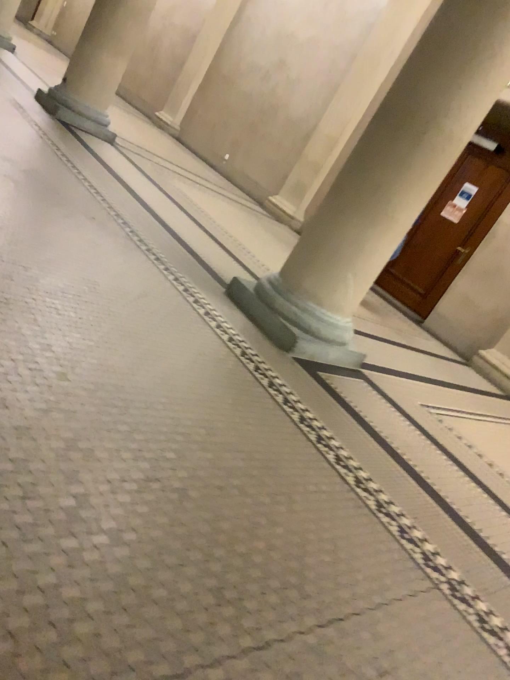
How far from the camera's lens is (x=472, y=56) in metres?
2.90

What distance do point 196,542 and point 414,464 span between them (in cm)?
154

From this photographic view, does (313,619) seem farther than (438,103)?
No

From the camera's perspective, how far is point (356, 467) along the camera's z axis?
232 cm

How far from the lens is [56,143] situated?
4.56m

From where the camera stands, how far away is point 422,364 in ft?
15.3

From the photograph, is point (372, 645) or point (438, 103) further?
point (438, 103)

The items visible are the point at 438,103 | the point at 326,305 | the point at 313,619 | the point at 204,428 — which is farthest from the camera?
the point at 326,305

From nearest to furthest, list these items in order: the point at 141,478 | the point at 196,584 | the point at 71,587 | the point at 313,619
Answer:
the point at 71,587 < the point at 196,584 < the point at 313,619 < the point at 141,478

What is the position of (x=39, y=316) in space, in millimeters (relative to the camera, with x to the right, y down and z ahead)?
(-767, -60, 2023)

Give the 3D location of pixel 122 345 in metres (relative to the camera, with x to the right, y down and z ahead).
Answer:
(-0.50, 0.05, 2.16)

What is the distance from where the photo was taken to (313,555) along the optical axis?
1639 mm

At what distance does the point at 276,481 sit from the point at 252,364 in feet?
2.88

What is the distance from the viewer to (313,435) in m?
2.37

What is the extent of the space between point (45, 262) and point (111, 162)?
2748 mm

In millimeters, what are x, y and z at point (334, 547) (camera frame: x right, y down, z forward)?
(246, 657, 1734)

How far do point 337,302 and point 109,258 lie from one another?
4.43 feet

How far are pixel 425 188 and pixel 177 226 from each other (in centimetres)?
191

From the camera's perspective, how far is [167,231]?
4.00 m

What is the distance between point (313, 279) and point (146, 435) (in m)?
1.86

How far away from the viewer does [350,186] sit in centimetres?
323

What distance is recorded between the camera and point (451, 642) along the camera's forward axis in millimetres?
1627

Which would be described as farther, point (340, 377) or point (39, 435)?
point (340, 377)
